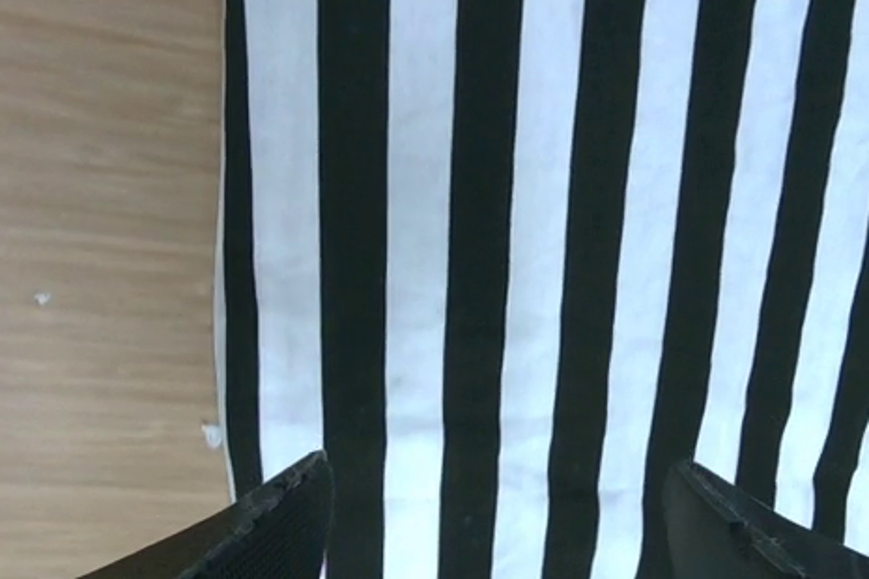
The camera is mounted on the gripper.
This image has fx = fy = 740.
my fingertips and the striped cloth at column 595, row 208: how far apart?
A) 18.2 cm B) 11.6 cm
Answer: B) 11.6 cm
